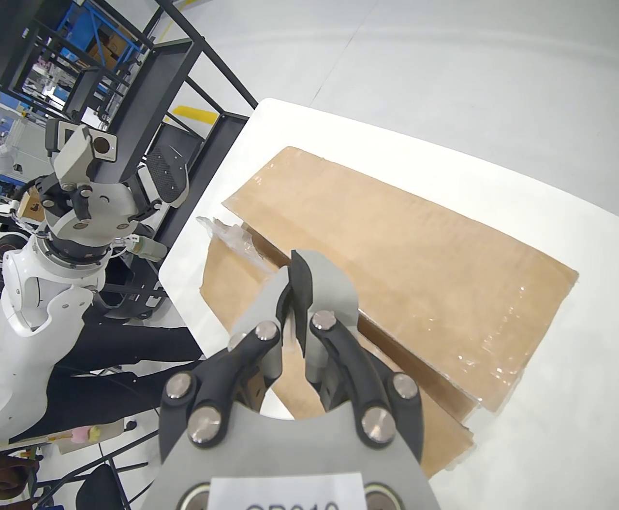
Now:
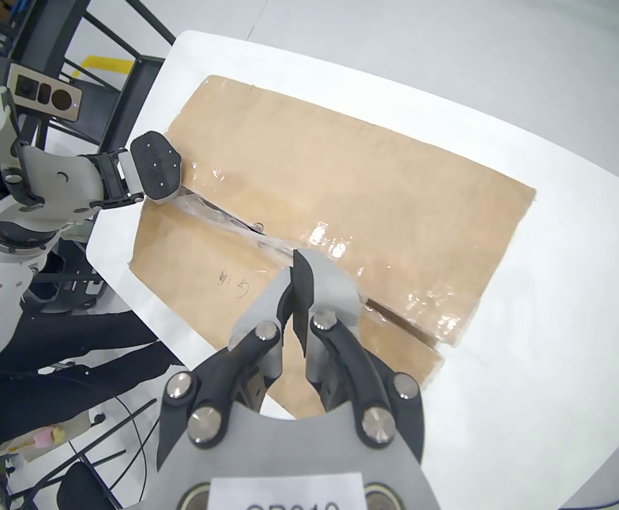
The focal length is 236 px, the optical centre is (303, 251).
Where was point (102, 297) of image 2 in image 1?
[157, 310]
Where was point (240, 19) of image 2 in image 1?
[308, 82]
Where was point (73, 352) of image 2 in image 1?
[127, 359]
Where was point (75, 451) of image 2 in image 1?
[103, 453]
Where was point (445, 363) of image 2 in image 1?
[489, 435]
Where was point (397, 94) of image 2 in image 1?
[450, 161]
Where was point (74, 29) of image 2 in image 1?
[178, 89]
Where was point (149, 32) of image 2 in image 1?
[232, 90]
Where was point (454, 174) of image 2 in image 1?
[499, 249]
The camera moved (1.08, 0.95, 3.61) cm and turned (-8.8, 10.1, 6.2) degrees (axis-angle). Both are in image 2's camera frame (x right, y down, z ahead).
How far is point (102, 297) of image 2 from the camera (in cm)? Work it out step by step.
Match in image 1: (157, 310)
Lens distortion: small
With the camera's turn undone = (157, 310) rotated by (8.8, -10.1, -6.2) degrees = (105, 297)
Disparity in x = 105 - 102 = 3 px, too small to triangulate
Estimated depth ≈ 120.6 cm
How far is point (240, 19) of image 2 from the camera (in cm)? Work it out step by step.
Match in image 1: (308, 82)
Lens distortion: too large to triangulate
Estimated depth ≈ 109.3 cm
